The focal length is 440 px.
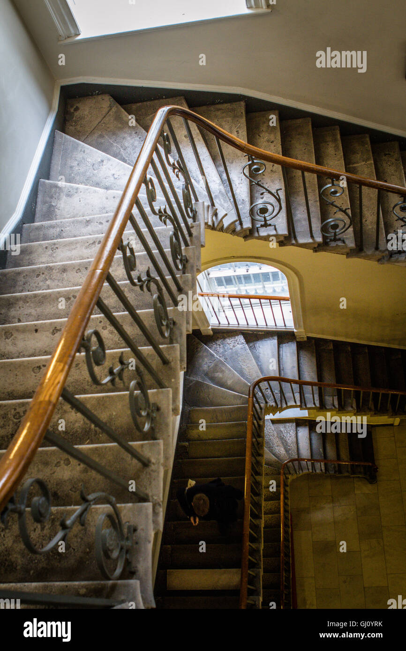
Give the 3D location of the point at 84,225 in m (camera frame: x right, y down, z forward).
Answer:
(-1.01, -0.85, 3.77)

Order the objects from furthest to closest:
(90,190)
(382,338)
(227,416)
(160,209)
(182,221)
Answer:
(382,338)
(227,416)
(90,190)
(182,221)
(160,209)

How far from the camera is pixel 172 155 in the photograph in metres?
4.49

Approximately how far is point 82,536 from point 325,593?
6389mm

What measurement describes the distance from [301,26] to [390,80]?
1.01 meters

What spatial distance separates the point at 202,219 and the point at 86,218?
1042mm

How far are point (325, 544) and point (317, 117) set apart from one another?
637 centimetres

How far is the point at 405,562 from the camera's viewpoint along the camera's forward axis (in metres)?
6.79

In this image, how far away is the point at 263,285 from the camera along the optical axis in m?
8.05

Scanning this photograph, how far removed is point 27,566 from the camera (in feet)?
6.11

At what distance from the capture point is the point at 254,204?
149 inches

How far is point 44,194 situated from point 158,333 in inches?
93.5

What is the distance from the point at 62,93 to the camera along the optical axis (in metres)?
4.88

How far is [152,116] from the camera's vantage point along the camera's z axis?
491 cm

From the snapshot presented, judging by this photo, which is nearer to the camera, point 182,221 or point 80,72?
point 182,221

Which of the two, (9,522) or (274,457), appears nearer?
(9,522)

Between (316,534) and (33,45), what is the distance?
305 inches

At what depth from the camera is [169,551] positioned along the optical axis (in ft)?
14.4

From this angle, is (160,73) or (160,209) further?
(160,73)

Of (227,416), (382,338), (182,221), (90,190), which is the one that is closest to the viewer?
(182,221)

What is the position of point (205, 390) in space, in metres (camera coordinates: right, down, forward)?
(0.04, 0.91, 6.14)

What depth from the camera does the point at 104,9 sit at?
4.39m

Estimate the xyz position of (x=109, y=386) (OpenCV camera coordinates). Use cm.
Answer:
(-52, 34, 248)
